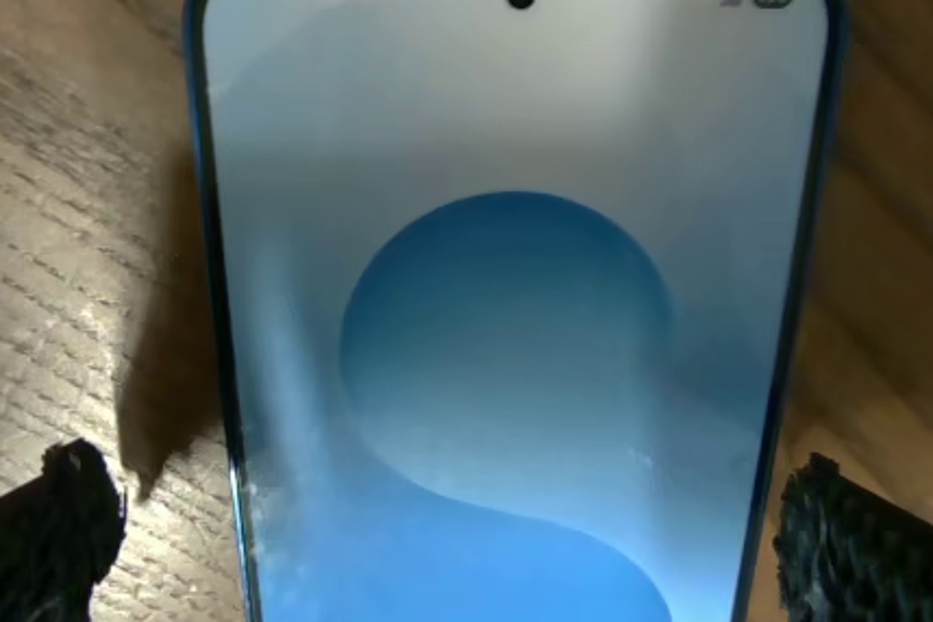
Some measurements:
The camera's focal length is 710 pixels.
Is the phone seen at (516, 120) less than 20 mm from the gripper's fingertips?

No

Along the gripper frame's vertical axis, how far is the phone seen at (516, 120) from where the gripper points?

51 mm up

